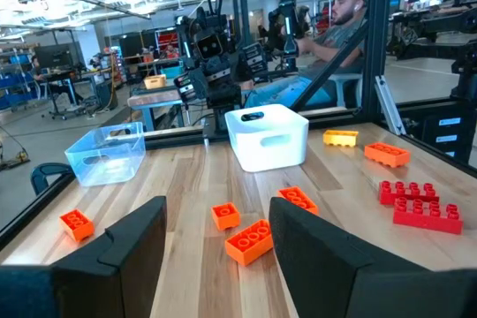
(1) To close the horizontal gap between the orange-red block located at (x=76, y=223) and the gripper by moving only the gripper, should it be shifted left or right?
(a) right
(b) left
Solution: (b) left
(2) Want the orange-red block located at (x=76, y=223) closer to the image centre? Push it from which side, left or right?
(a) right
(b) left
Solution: (b) left
